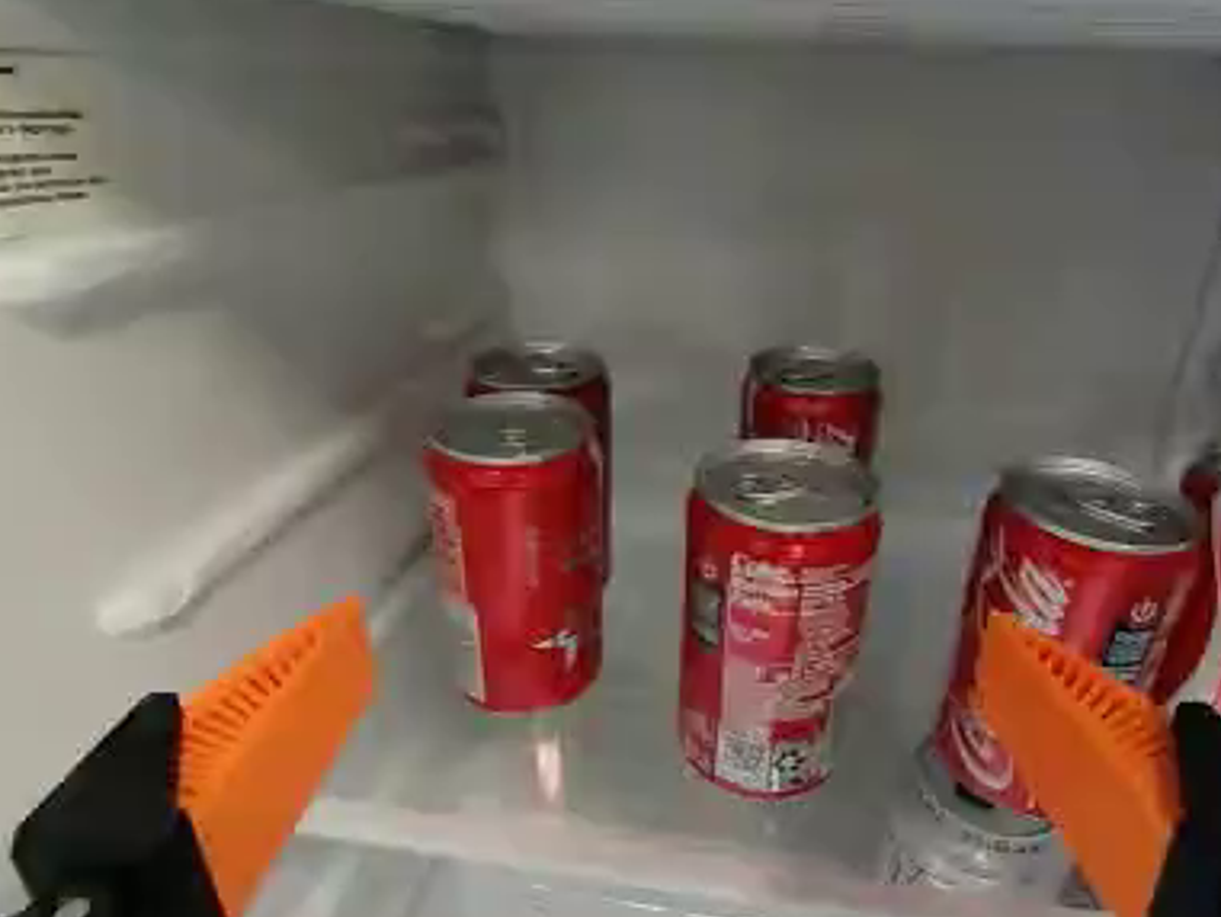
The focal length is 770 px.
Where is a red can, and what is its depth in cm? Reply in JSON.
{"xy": [777, 626], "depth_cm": 21.3}
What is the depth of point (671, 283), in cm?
41.6
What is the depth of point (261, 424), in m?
0.243
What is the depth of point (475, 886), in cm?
40.5
